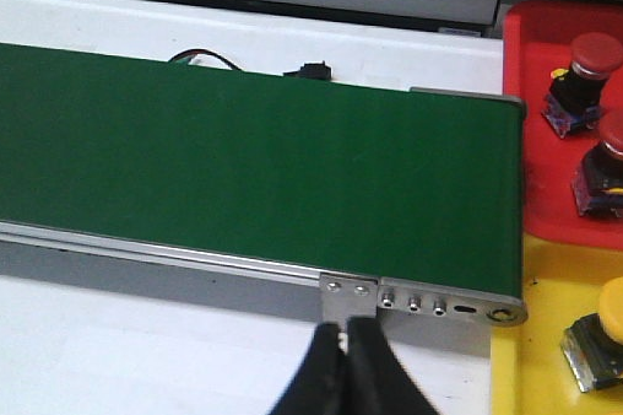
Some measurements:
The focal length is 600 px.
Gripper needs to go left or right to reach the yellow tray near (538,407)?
Right, no doubt.
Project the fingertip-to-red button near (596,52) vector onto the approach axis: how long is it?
33.3 cm from the fingertips.
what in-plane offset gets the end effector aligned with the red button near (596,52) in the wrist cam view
Shift it 17.1 cm to the right and 2.1 cm up.
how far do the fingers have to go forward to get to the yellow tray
Something like 19.1 cm.
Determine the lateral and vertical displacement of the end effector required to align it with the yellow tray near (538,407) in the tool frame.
To center the yellow tray near (538,407) on the tool axis, the gripper moves 11.0 cm to the right and 16.3 cm down.
